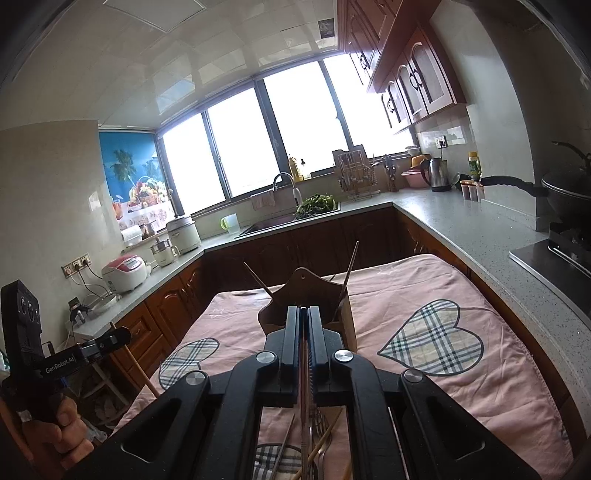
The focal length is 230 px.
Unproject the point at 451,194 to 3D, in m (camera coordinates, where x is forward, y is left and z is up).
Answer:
(1.123, -0.910, 0.359)

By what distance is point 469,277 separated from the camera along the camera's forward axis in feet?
1.68

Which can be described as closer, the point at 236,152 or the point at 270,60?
the point at 270,60

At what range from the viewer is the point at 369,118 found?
1.82 meters

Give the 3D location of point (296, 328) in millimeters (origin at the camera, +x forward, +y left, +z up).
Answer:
(97, 2, -33)

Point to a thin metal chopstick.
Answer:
[305, 373]

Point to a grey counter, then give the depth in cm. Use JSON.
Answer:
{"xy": [462, 229], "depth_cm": 62.7}

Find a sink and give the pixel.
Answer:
(273, 222)

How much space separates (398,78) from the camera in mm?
1027

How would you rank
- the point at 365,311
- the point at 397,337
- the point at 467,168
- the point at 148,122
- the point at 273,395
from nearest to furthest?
the point at 273,395, the point at 397,337, the point at 365,311, the point at 467,168, the point at 148,122

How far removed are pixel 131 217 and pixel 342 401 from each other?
7.616 ft

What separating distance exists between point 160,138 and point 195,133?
1.673ft

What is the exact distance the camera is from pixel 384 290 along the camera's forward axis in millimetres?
570

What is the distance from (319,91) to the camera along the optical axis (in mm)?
1797

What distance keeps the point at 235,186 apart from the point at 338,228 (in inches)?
52.79

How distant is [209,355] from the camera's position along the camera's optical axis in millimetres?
498

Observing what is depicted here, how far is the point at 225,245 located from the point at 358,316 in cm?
134.3

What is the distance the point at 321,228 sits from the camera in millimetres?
1483

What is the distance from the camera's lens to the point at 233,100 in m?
1.93

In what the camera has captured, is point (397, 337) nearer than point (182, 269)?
Yes
